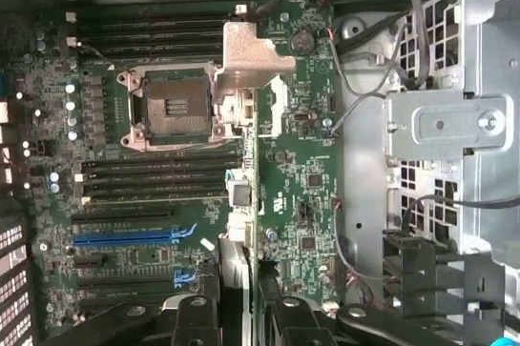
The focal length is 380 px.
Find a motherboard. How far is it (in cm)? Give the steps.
Location: (150, 167)
Edges: (22, 175), (336, 148)
Apparent span = √((336 − 22)² + (175 − 148)²) = 315 px
Physical span ≈ 28.5 cm
Depth = focal length × physical span ÷ apparent span = 380 × 28.5 ÷ 315 = 34.4 cm
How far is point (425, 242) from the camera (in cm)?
27.6
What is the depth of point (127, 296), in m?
0.35
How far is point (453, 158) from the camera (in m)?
0.27
